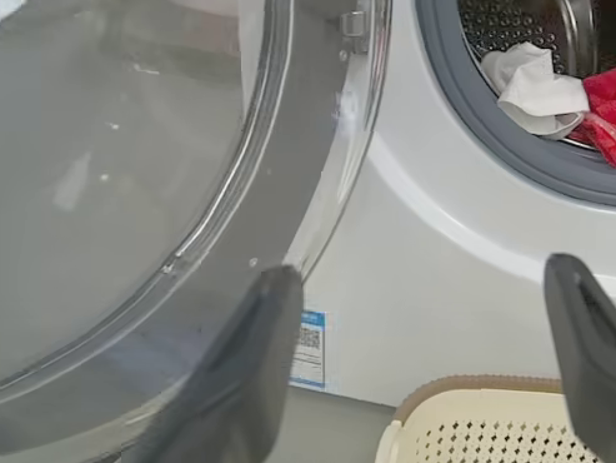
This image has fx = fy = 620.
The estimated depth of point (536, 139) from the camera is 45 cm.
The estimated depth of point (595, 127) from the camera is 46 cm.
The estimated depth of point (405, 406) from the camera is 47 cm.
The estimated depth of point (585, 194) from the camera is 43 cm.
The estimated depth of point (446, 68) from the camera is 41 cm.
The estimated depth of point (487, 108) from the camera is 43 cm.
